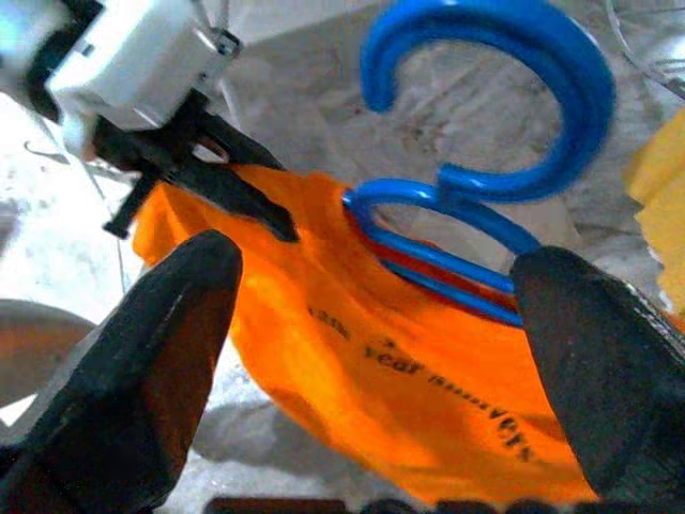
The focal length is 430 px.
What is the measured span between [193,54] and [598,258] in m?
1.102

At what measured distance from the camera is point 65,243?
0.971 meters

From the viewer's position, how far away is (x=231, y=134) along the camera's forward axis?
0.244 metres

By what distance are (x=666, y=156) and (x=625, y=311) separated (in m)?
1.086

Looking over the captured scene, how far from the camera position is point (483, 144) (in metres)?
1.179

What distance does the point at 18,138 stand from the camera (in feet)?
3.627

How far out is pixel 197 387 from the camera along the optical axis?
0.078m

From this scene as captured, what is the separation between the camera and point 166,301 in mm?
68

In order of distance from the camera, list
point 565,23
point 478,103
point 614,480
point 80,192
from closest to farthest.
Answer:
point 614,480
point 565,23
point 80,192
point 478,103

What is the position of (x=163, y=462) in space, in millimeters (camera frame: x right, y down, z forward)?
(-28, 32, 67)

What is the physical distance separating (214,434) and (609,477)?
0.839m

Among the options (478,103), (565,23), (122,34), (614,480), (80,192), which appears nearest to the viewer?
(614,480)

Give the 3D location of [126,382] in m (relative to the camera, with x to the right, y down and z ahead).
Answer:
(-0.029, 0.018, 0.059)

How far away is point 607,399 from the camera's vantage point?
6.8cm

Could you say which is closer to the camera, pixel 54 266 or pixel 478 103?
pixel 54 266

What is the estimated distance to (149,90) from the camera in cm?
14.2

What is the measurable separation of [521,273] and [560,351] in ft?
0.077

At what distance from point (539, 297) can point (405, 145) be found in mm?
1112

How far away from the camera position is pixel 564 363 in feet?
0.261

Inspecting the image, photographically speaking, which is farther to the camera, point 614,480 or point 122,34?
point 122,34

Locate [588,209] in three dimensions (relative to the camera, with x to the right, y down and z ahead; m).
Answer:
(0.616, -0.109, 1.094)

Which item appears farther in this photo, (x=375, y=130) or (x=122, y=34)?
(x=375, y=130)

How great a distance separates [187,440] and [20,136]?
4.419 ft
